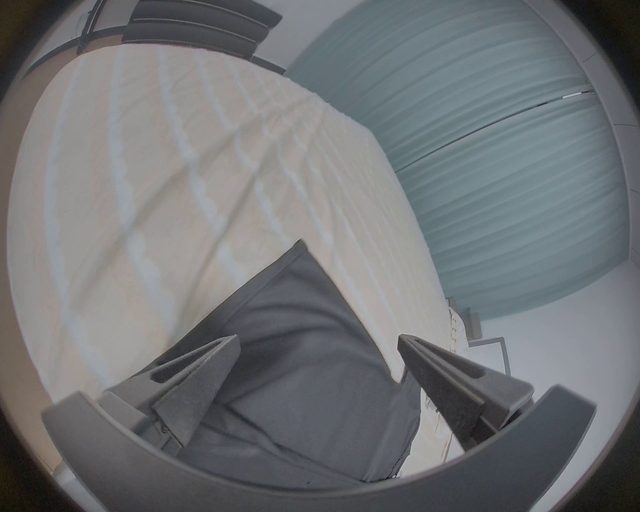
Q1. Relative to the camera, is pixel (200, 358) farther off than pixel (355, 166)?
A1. no

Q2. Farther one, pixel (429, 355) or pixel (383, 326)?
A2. pixel (383, 326)

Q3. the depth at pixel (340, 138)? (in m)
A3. 0.49 metres

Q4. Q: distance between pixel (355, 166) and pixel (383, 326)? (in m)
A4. 0.46 metres

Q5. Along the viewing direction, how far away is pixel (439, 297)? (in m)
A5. 0.93 metres

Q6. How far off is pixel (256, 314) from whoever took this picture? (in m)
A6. 0.16 metres

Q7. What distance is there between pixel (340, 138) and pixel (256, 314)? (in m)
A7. 0.57 metres

